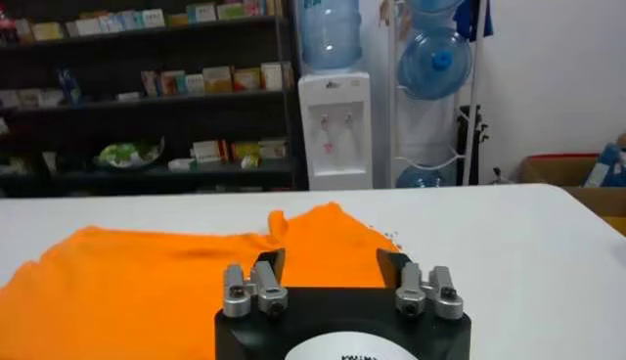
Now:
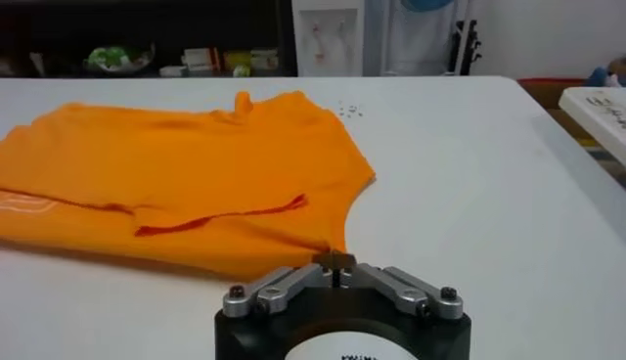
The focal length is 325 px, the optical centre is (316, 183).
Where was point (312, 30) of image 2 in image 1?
[320, 123]
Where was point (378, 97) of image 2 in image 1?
[413, 218]
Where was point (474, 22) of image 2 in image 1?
[479, 106]
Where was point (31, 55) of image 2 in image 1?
[44, 154]
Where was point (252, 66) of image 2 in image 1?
[260, 155]
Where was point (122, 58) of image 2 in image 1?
[132, 154]
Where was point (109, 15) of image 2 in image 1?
[123, 114]
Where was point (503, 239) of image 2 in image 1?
out of view
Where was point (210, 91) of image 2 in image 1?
[222, 213]
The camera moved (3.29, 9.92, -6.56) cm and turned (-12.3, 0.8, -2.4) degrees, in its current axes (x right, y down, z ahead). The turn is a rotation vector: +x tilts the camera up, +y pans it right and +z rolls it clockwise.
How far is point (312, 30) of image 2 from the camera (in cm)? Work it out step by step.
Same point in image 1: (320, 123)
Lens distortion: small
With the camera's turn undone = (320, 123) rotated by (12.3, -0.8, 2.4) degrees = (320, 47)
Shift in y = 47 - 30 = 17 px
Pixels from centre = 47 - 183 = -136 px
Depth = (focal length × move down - pixels from centre × move ahead) / shift = (325 × 9.92 - (-136) × (-6.56)) / 17 = (3224 - 892.16) / 17 = 2331.84 / 17 = 137.2 cm
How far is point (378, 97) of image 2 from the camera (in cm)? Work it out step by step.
Same point in image 1: (413, 218)
Lens distortion: small
With the camera's turn undone = (413, 218) rotated by (12.3, -0.8, 2.4) degrees = (408, 152)
Shift in y = 152 - 97 = 55 px
Pixels from centre = 152 - 183 = -31 px
Depth = (focal length × move down - pixels from centre × move ahead) / shift = (325 × 9.92 - (-31) × (-6.56)) / 55 = (3224 - 203.36) / 55 = 3020.64 / 55 = 54.9 cm
